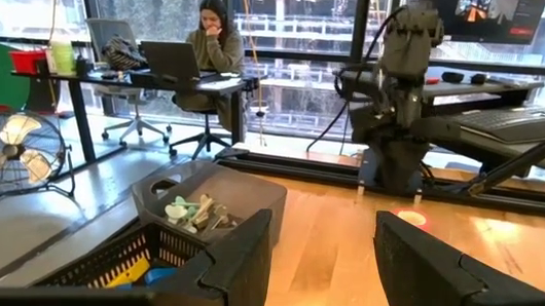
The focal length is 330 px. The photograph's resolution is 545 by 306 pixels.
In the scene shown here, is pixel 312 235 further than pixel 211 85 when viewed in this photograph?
No

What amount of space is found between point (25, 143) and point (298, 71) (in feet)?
7.31

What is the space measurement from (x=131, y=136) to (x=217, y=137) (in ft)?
3.31

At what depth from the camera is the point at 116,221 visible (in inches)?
78.73

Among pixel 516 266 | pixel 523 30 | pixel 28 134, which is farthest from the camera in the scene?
pixel 28 134

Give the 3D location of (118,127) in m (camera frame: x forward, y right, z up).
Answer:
(3.311, -1.483, 0.241)

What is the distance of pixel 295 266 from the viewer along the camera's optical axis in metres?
0.44

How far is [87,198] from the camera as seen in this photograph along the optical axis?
2.24 meters

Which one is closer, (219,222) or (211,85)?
(219,222)

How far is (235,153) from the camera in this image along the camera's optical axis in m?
0.77

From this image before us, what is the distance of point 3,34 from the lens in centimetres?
365.6

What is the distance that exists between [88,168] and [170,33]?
149.6 centimetres

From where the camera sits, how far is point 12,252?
171.6cm

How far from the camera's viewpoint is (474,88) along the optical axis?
3.285ft

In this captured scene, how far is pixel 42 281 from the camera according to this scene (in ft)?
1.09

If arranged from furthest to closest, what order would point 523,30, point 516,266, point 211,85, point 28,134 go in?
point 28,134 → point 211,85 → point 523,30 → point 516,266

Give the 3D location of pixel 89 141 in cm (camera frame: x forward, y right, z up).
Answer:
(277.2, -147.3, 9.3)

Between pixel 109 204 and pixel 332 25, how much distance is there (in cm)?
232.7

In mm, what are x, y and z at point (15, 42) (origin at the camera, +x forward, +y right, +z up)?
(3640, -2665, 1147)

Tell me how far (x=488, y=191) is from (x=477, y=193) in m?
0.05

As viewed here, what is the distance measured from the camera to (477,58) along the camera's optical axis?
2.85 metres

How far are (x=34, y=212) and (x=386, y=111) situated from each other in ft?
7.57

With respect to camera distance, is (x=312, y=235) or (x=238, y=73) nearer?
(x=312, y=235)
